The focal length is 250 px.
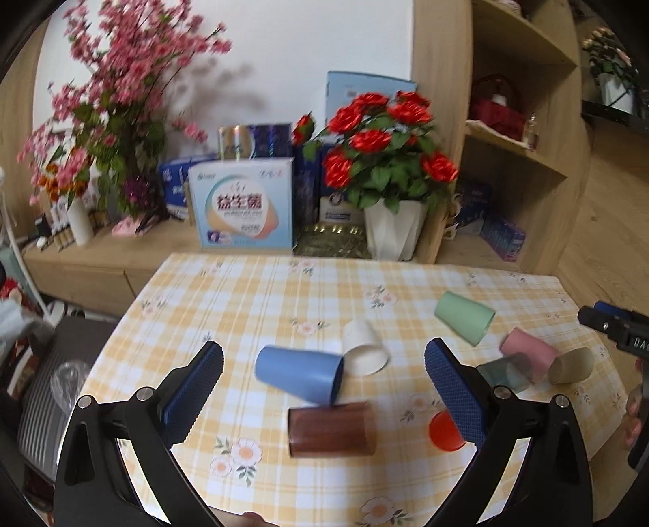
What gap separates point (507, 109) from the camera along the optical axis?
491 millimetres

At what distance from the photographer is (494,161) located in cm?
72.9

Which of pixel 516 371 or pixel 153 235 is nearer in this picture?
pixel 516 371

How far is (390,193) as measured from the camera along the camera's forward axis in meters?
0.474

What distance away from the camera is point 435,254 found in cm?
57.2

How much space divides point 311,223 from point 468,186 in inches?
22.27

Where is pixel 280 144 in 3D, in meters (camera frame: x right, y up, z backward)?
(-0.115, 0.340, -0.616)

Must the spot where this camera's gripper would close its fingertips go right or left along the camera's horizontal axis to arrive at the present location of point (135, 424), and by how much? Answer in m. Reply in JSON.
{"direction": "left", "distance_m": 0.055}

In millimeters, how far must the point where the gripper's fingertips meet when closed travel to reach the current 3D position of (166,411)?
88

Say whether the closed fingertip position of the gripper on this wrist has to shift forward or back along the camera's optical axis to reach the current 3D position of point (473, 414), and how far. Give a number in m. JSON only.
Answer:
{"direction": "back", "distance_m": 0.069}

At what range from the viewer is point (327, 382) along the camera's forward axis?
25.9cm

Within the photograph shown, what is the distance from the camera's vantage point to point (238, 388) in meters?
0.305

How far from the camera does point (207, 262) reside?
1.826 feet

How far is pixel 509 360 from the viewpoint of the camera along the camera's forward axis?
27.7cm

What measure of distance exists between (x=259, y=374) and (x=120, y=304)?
746 millimetres

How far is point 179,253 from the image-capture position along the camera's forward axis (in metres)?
0.642

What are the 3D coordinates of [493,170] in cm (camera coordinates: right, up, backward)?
(66.1, 38.3, -74.8)

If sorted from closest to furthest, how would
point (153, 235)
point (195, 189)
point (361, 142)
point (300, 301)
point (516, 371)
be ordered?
point (516, 371) < point (361, 142) < point (300, 301) < point (195, 189) < point (153, 235)

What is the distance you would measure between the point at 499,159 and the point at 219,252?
1046 millimetres

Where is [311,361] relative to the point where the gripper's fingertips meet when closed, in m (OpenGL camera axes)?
(-0.013, -0.073, -0.150)

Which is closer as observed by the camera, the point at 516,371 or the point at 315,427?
the point at 315,427

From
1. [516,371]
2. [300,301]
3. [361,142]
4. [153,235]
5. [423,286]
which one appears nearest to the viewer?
[516,371]

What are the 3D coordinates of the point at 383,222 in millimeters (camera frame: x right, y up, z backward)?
(139, 108, -555)

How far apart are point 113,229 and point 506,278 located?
4.552 ft

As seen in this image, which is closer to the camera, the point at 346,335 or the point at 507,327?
the point at 346,335

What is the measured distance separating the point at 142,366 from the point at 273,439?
0.797 ft

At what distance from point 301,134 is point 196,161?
0.449 m
